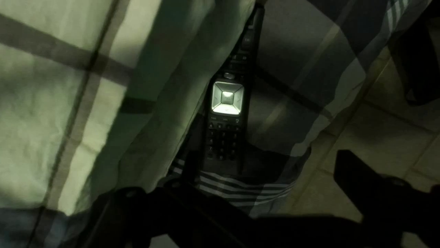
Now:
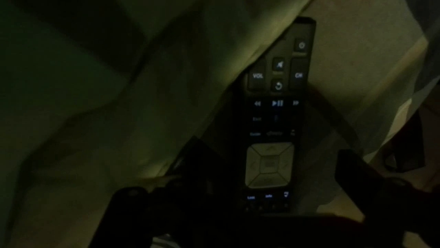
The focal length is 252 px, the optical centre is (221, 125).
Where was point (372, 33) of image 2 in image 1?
[296, 31]
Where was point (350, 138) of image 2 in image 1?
[299, 98]
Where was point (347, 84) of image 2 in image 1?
[286, 66]
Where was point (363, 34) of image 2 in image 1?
[290, 33]
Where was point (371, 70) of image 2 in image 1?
[301, 54]
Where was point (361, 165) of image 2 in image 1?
on the gripper
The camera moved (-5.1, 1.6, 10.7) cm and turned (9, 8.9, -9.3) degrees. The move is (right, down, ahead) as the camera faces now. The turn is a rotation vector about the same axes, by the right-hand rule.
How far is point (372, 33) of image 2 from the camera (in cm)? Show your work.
In image 1: (296, 31)
Lens distortion: small
Corrected for the turn = (296, 31) rotated by (-9, -8.9, 9.3) degrees = (263, 85)
Shift in x = 263 − 372 = -109 px
Pixels from centre = 263 − 221 = 42 px
Depth = (focal length × move right − pixels from centre × move ahead) / shift = (252 × (-5.1) − 42 × 10.7) / (-109) = (-1285.2 − 449.4) / (-109) = -1734.6 / (-109) = 15.9 cm
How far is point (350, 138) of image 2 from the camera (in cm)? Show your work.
In image 1: (299, 98)
Lens distortion: small
Corrected for the turn = (299, 98) rotated by (-9, -8.9, 9.3) degrees = (258, 147)
Shift in x = 258 − 350 = -92 px
Pixels from centre = 258 − 221 = 37 px
Depth = (focal length × move right − pixels from centre × move ahead) / shift = (252 × (-5.1) − 37 × 10.7) / (-92) = (-1285.2 − 395.9) / (-92) = -1681.1 / (-92) = 18.3 cm
